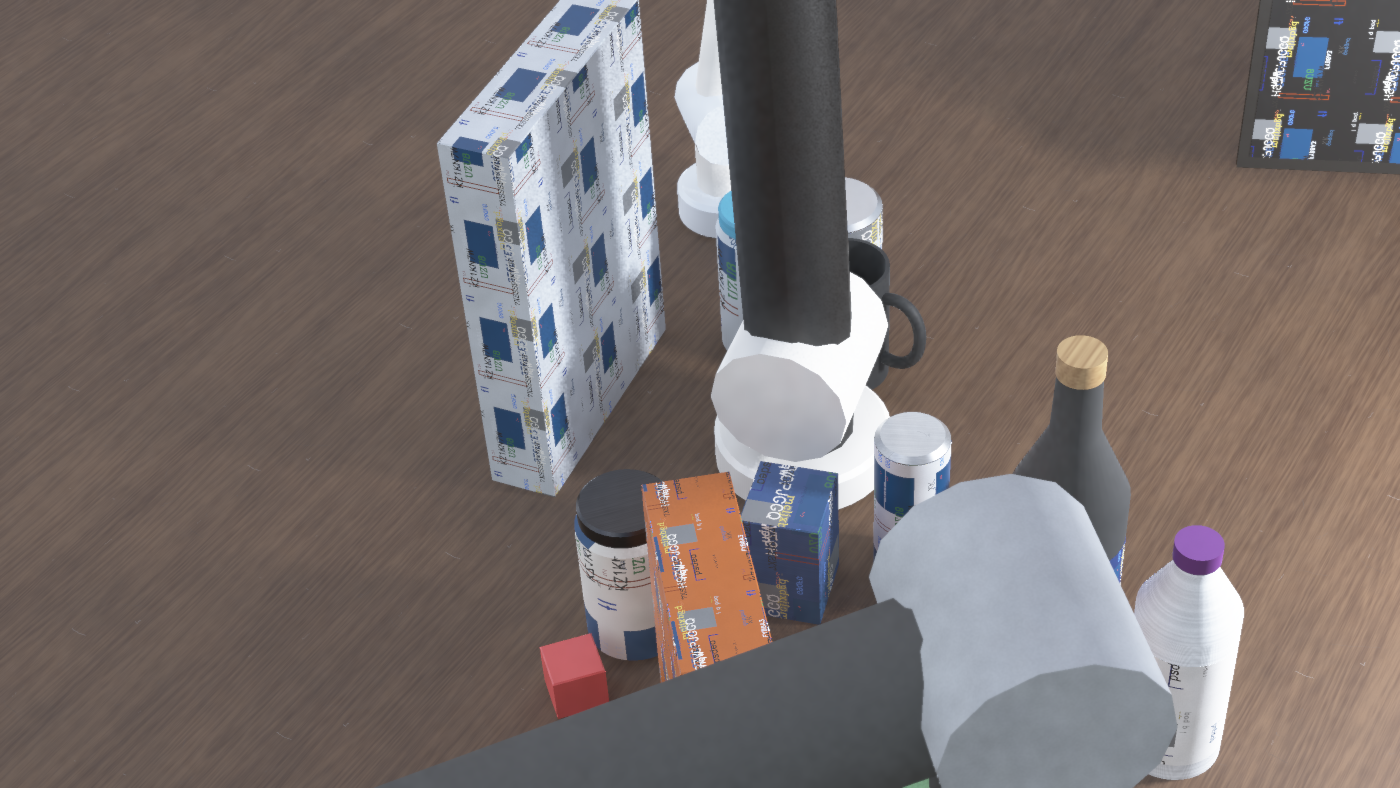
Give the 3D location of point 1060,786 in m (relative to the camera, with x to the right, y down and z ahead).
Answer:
(0.113, 0.123, 0.663)

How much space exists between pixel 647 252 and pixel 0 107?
0.764m

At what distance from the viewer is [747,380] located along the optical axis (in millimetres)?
1524

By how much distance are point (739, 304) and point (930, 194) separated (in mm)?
287

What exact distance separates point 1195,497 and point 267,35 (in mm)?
1071

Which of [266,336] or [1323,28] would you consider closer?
[1323,28]

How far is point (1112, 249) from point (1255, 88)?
202mm

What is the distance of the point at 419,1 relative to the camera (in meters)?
2.164

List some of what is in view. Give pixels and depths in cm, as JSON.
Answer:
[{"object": "jar", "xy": [616, 564], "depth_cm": 141.9}, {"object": "box", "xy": [556, 237], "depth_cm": 150.7}]

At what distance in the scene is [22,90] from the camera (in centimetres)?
207.9

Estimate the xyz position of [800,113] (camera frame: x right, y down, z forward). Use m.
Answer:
(0.066, -0.184, 1.381)

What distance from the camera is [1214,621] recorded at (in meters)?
1.300

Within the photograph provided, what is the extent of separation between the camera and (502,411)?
1576 mm

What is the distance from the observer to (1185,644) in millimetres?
1304

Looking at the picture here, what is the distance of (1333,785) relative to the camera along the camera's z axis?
4.534 feet

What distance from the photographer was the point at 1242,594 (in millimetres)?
1509

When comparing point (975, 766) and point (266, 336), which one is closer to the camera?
point (975, 766)

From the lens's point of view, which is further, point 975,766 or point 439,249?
point 439,249
